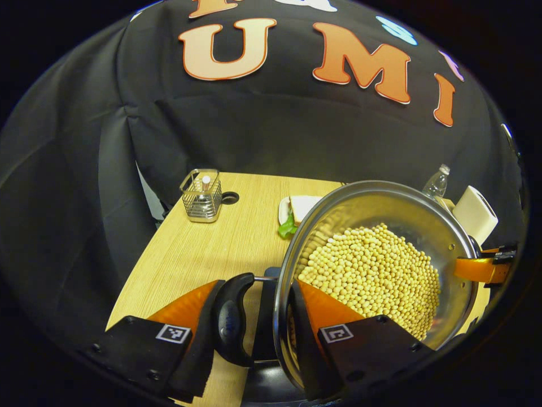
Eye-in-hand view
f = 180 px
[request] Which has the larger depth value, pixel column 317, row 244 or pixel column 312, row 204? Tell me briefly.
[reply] It's pixel column 312, row 204.
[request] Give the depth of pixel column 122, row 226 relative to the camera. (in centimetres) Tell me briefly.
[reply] The depth is 47.5 cm.
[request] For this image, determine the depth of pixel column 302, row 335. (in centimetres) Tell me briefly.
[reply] Its depth is about 6.7 cm.
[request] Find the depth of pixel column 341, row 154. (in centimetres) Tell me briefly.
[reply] The camera is 58.2 cm from pixel column 341, row 154.
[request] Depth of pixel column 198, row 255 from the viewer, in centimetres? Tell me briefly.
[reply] I'd say 32.9 cm.
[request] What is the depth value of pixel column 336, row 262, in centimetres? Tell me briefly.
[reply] It's about 17.7 cm away.
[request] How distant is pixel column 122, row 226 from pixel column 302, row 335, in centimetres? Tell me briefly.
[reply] It's about 68.4 cm.
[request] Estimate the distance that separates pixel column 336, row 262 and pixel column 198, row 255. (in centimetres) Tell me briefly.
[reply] roughly 27.1 cm
